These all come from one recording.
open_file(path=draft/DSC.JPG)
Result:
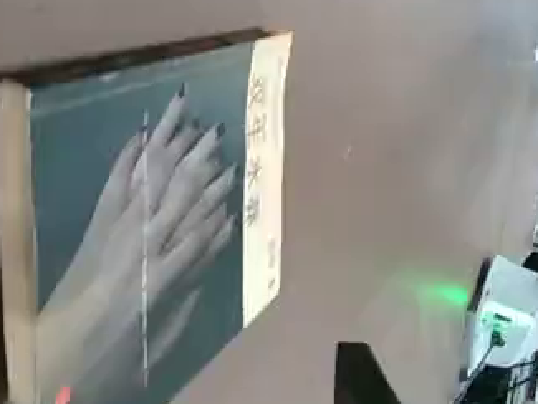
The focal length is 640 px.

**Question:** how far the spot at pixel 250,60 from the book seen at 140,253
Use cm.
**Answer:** 11.8 cm

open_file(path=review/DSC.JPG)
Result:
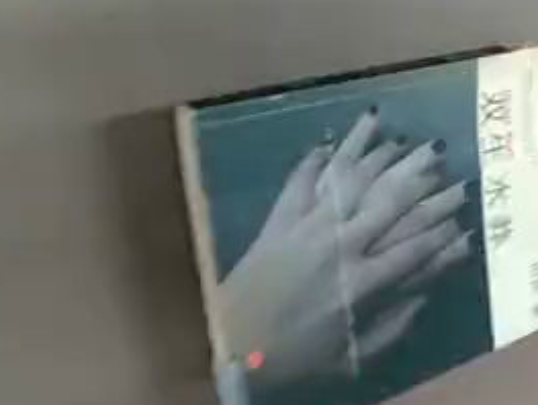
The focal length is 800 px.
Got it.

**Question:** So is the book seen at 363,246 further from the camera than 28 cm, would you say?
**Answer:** yes

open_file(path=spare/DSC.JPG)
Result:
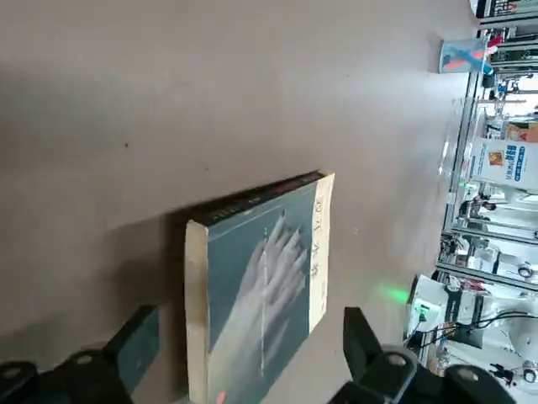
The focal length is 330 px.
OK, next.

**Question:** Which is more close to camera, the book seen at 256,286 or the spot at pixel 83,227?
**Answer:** the spot at pixel 83,227

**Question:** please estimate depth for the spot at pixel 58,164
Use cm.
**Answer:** 13.6 cm

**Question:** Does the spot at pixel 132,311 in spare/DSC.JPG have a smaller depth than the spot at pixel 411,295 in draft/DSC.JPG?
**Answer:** yes

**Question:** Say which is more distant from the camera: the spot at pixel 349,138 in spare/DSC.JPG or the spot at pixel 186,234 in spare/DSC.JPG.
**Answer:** the spot at pixel 349,138 in spare/DSC.JPG

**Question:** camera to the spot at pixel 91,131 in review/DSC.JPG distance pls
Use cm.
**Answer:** 34.4 cm

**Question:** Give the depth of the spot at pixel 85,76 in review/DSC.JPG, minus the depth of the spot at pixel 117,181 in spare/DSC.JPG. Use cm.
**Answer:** 18.1 cm

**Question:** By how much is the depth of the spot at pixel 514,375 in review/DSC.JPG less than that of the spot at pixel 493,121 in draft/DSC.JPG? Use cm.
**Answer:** 56.1 cm

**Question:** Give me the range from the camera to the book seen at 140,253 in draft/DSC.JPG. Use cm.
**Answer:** 26.0 cm

